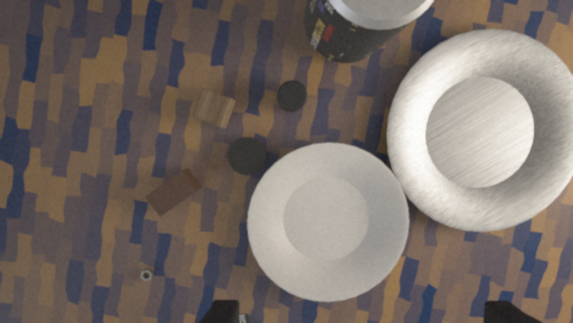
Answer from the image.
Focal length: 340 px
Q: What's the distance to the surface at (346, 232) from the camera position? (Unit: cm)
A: The surface at (346, 232) sits about 31.3cm away.
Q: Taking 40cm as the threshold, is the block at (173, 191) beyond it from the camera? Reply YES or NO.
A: NO
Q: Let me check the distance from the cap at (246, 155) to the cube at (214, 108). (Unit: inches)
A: approx 1.9in
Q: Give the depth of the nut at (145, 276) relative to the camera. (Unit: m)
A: The camera is 0.313m from the nut at (145, 276).
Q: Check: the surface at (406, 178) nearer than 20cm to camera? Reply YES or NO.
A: NO
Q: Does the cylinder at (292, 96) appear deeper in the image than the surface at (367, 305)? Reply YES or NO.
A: NO
